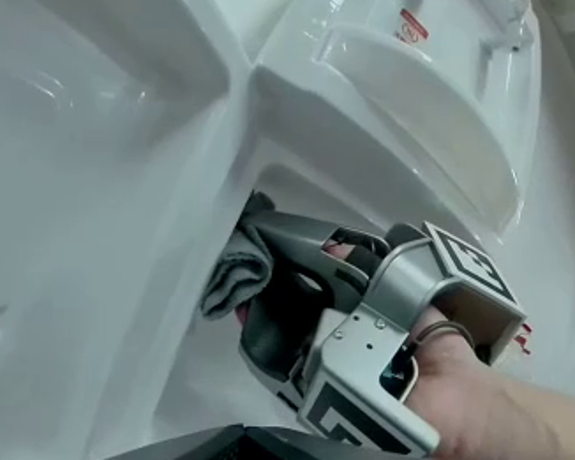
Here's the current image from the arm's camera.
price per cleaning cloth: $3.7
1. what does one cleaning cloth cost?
$3.7
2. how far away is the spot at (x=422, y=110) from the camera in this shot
16.4 cm or so.
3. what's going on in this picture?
a hand in a silver and black gripper device is holding a folded grey cloth against glossy white sink-like surfaces.
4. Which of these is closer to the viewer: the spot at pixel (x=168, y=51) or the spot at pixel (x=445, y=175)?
The closer one is the spot at pixel (x=168, y=51).
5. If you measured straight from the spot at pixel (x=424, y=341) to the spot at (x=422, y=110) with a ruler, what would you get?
~13.9 cm
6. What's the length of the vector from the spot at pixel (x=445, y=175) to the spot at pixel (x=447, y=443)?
~16.8 cm
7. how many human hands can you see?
just one
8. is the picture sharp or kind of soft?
it's a bit soft and blurry overall.
